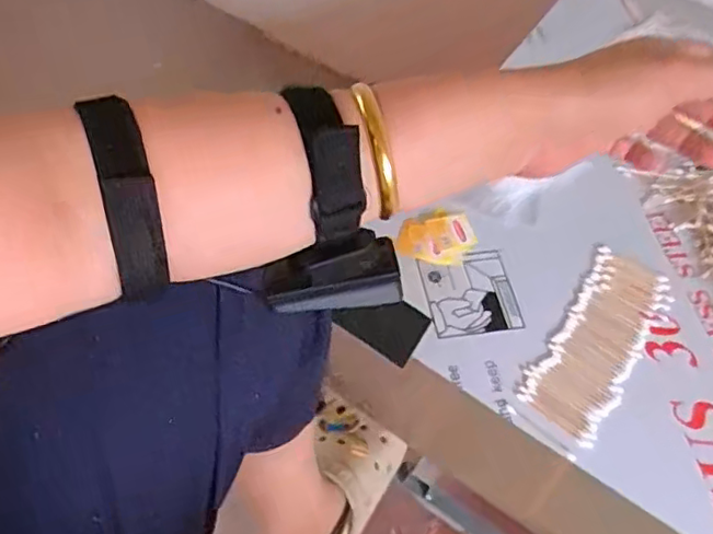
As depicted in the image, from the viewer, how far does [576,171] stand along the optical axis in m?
0.774

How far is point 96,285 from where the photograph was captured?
0.935 ft

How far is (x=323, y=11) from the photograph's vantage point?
4.395 ft

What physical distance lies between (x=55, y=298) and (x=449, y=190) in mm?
193

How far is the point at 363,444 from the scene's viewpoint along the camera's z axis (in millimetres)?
713

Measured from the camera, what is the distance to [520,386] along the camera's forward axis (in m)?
0.623

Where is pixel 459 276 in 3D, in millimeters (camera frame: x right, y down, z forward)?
(105, 10, 678)

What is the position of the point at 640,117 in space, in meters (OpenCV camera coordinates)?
(0.138, -0.073, 0.329)

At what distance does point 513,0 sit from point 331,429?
2.611 feet

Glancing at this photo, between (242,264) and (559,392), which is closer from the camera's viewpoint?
(242,264)

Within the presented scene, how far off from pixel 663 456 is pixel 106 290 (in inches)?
20.49

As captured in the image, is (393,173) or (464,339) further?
(464,339)

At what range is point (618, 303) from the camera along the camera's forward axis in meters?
0.680

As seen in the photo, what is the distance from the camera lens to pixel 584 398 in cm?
62.0

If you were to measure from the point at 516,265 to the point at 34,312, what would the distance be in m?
0.522

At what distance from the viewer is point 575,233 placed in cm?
72.3

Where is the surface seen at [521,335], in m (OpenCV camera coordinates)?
(0.162, 0.067, 0.654)

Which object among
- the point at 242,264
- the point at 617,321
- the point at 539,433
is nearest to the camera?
the point at 242,264

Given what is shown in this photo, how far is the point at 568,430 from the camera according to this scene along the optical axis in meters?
0.604

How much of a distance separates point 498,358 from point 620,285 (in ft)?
0.532

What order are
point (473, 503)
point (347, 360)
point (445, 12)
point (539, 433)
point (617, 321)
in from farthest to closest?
point (445, 12)
point (347, 360)
point (473, 503)
point (617, 321)
point (539, 433)

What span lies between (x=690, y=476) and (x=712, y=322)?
0.570 feet

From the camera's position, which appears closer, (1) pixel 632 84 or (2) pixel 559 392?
(1) pixel 632 84
